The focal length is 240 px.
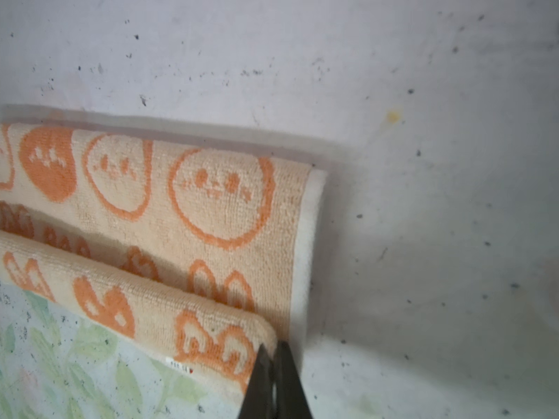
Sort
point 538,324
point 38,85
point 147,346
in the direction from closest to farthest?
point 538,324 < point 147,346 < point 38,85

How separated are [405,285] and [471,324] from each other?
0.024 metres

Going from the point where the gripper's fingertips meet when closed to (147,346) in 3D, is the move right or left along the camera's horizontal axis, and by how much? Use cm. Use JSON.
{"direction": "left", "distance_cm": 6.2}

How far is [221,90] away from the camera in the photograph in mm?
113

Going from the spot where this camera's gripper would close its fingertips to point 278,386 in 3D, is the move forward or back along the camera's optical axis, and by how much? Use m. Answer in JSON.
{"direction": "back", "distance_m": 0.022}

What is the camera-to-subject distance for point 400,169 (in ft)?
0.294

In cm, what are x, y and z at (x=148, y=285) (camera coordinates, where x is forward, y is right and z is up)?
(11.0, -6.3, -3.5)

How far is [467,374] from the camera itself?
0.285 feet

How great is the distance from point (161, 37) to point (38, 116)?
0.120 metres

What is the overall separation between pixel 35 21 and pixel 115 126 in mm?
96

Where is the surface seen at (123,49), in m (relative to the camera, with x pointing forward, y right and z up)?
(0.133, -0.087, 0.083)

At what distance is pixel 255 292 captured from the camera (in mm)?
97

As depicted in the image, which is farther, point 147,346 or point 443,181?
point 147,346

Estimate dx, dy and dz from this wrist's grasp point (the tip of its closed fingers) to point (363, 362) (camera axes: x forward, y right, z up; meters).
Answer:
(0.009, 0.040, -0.007)

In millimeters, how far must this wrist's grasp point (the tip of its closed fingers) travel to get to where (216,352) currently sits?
25

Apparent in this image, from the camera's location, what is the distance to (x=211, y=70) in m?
0.114

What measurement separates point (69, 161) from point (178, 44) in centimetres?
8.3

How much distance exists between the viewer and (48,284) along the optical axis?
0.428 ft

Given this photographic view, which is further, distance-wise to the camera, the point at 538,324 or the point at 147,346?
the point at 147,346

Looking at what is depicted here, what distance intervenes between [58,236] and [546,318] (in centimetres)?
24.2

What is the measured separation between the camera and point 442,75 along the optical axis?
0.273ft

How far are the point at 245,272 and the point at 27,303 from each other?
24.0cm

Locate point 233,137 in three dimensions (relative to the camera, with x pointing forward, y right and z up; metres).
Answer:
(0.113, -0.022, 0.032)

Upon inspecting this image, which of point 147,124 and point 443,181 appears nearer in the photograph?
point 443,181

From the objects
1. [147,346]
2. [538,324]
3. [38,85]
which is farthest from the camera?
[38,85]

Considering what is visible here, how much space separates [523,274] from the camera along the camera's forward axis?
3.12 inches

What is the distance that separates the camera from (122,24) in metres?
0.132
